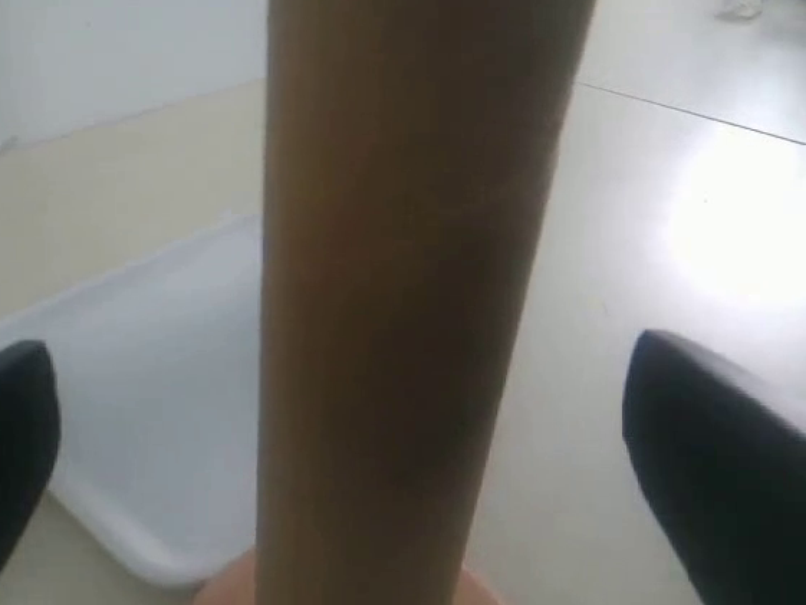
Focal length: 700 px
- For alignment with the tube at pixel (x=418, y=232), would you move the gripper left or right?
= right
